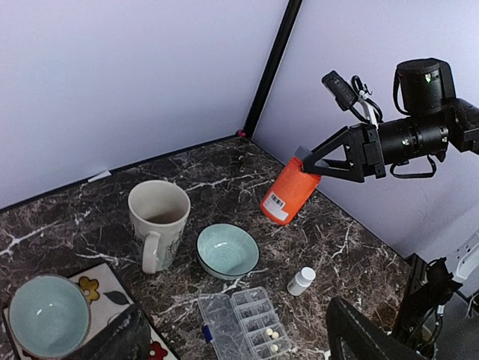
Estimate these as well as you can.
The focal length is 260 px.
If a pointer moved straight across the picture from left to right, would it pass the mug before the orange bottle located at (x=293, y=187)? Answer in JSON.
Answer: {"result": "yes"}
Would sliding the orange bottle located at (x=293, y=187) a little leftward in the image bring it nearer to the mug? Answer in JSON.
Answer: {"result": "yes"}
